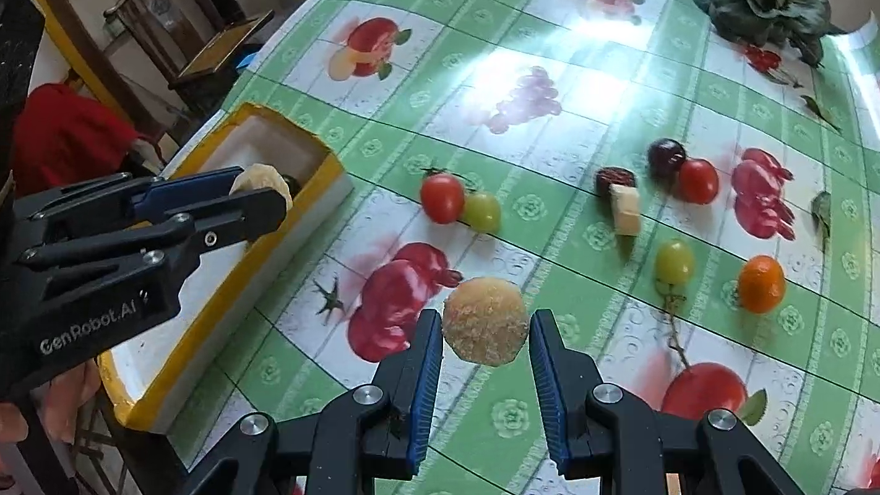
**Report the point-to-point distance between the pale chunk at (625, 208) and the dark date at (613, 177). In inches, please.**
1.3 inches

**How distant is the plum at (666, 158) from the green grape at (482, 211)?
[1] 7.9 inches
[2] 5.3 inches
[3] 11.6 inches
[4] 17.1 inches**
[2] 5.3 inches

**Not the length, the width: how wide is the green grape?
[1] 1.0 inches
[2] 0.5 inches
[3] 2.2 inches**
[1] 1.0 inches

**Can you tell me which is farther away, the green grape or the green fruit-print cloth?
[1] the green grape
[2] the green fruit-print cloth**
[1] the green grape

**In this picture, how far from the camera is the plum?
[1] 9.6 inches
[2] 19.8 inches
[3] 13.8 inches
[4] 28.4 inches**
[1] 9.6 inches

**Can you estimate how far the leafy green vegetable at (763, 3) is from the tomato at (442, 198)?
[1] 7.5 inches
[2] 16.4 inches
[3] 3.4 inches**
[2] 16.4 inches

